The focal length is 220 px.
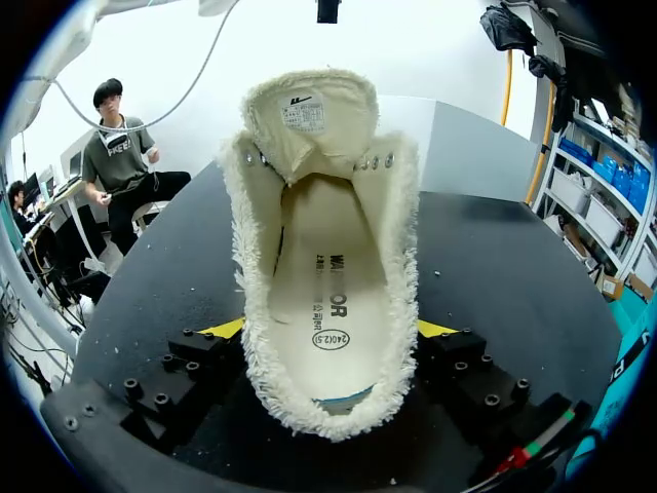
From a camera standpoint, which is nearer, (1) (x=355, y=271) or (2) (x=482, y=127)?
(1) (x=355, y=271)

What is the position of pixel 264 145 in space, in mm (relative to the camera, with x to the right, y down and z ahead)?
(-40, -59, 116)

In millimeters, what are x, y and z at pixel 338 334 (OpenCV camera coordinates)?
(4, 43, 97)

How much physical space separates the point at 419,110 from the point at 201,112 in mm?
1529

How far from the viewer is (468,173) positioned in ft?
0.935

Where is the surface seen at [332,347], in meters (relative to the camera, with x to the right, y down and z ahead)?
(0.001, 0.047, 0.091)

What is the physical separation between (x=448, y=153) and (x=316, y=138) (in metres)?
0.227

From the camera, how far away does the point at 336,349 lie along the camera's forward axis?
0.090 m

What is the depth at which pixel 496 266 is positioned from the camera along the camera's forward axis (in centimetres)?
17.4

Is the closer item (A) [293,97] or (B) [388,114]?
(A) [293,97]

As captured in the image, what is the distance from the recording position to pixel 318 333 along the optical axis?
0.320 feet

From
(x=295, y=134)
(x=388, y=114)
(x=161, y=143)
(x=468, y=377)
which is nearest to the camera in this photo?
(x=468, y=377)

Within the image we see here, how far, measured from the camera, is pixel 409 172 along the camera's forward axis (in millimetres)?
92

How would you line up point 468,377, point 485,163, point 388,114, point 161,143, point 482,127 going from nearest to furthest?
point 468,377 < point 482,127 < point 485,163 < point 388,114 < point 161,143

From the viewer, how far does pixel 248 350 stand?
0.211ft

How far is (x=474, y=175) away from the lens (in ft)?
0.946

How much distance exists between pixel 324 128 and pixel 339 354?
138 mm

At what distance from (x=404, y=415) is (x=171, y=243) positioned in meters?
0.240

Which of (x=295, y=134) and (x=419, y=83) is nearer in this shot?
(x=295, y=134)

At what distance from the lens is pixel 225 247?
17.8 cm

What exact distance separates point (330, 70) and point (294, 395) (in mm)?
156

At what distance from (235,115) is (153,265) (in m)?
1.450

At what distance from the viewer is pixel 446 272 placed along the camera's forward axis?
6.56 inches
